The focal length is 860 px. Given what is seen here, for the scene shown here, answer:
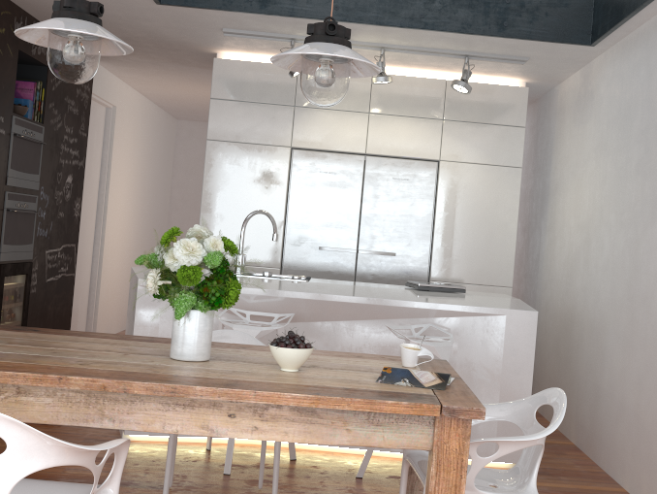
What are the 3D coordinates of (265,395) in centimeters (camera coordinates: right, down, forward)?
(-17, 41, 240)

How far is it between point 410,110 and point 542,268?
161 centimetres

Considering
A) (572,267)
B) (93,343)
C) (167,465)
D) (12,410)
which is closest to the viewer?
(12,410)

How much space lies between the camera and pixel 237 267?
2923mm

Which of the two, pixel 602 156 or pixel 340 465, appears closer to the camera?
pixel 340 465

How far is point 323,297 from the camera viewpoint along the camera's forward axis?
15.0ft

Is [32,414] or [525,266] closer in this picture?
[32,414]

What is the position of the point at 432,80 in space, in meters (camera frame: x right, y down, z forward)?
(0.79, -1.27, 6.47)

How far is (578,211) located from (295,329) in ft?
7.34

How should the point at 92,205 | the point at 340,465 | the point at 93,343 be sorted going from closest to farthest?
the point at 93,343 → the point at 340,465 → the point at 92,205

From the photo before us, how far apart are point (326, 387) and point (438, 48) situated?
12.2 feet

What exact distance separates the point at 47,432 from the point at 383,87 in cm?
339

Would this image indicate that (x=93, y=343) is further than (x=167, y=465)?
No

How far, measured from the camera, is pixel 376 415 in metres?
2.45

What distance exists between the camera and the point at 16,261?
613 centimetres

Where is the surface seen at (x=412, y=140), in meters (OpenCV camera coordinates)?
(0.64, -0.81, 6.47)

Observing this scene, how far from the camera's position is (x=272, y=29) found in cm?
568

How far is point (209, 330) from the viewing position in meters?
2.86

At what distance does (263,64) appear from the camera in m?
6.49

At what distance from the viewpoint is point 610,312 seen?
4855mm

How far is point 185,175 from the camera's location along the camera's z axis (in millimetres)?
11119

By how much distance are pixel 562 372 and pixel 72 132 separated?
4249 mm

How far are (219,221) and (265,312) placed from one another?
1.99 metres
